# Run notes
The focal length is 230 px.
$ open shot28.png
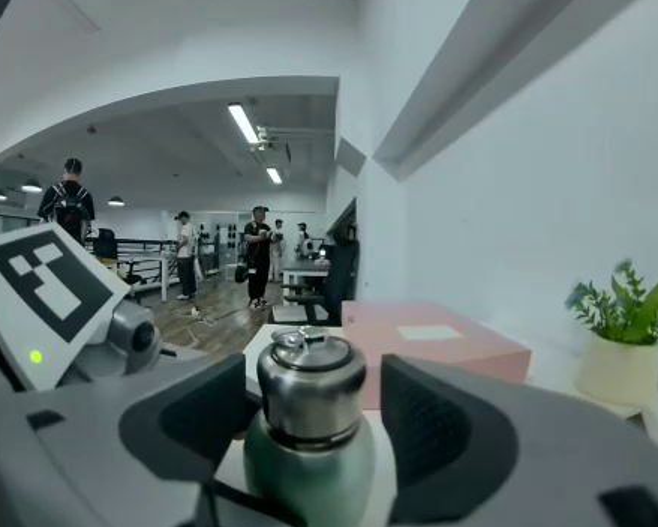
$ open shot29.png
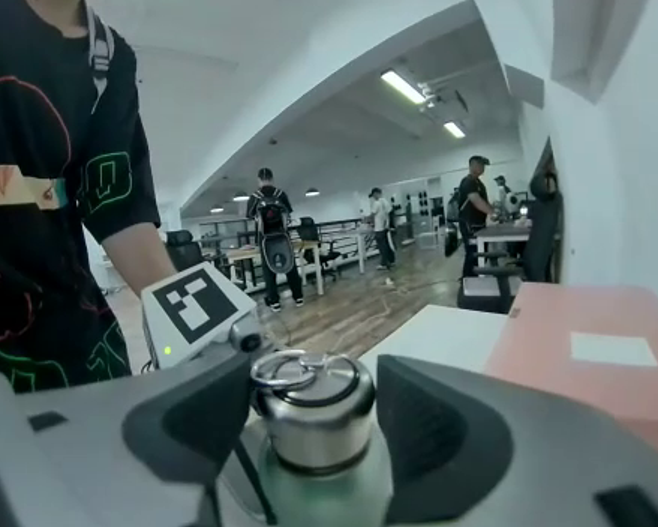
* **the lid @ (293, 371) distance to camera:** 96 millimeters.
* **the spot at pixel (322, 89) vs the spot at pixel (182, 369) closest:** The spot at pixel (182, 369).
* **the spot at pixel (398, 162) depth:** 4794 millimeters.
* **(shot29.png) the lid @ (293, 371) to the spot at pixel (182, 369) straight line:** 47 millimeters.
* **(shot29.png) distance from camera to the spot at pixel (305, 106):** 1937 millimeters.
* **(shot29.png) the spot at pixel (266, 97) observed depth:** 2107 millimeters.
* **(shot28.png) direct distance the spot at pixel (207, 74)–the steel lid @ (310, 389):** 2058 millimeters.
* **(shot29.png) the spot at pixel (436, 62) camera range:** 2274 millimeters.
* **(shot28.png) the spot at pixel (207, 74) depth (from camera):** 1224 millimeters.
